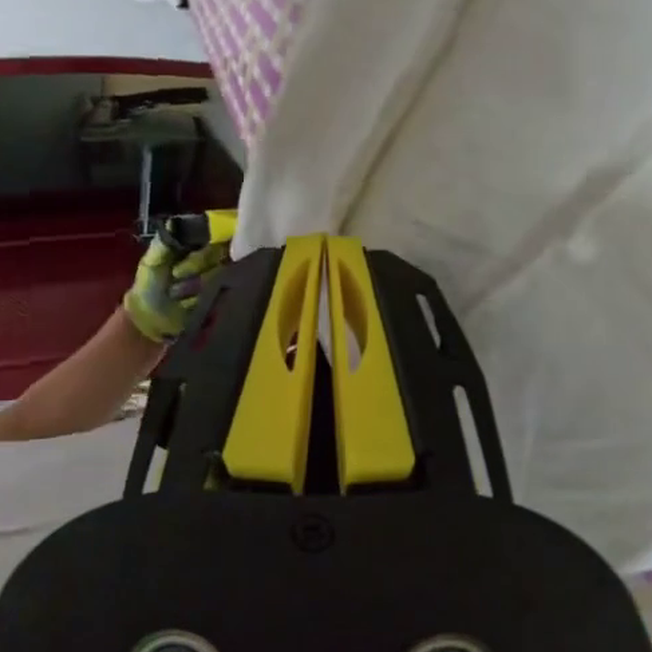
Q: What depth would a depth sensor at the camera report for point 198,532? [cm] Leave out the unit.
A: 5.1
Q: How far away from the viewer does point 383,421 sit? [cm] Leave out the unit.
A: 7.2
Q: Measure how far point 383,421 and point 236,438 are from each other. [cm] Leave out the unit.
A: 2.8
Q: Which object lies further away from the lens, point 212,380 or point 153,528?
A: point 212,380
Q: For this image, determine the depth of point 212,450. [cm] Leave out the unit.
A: 6.6
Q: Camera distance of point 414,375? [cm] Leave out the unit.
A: 7.9
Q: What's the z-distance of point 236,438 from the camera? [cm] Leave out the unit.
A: 6.9
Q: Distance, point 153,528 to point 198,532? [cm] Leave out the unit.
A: 0.7
